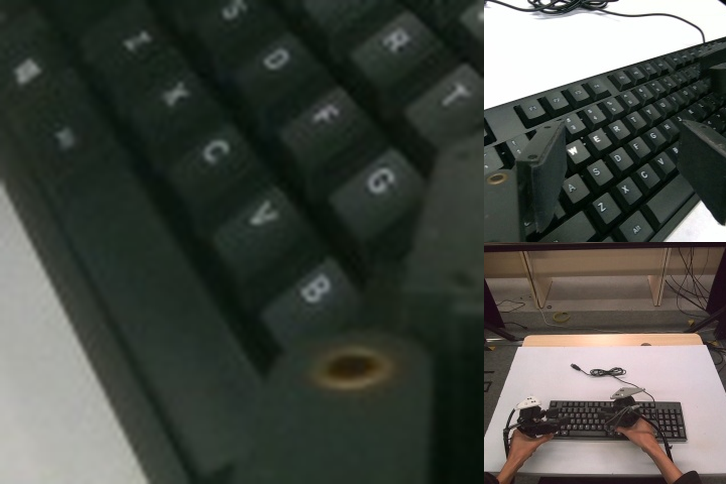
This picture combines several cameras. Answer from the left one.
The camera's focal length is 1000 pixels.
[request] What's the distance from my viewpoint to the surface at x=89, y=93? (in inches)
[reply] 8.3 inches
[request] Depth comparison between the surface at x=303, y=29 and the surface at x=422, y=308: which is farther?
[reply] the surface at x=303, y=29
[request] Estimate the distance between the camera and the surface at x=262, y=271. (in inches)
[reply] 6.6 inches
[request] Please report the distance between the lens and the surface at x=340, y=52. (in inches)
[reply] 7.3 inches
[request] dist the surface at x=185, y=230 to the surface at x=148, y=345? (in inches)
[reply] 0.9 inches
[request] Find the depth of the surface at x=185, y=230. (in inches)
[reply] 7.3 inches
[request] distance from camera to the surface at x=148, y=345? (in inches)
[reply] 6.8 inches
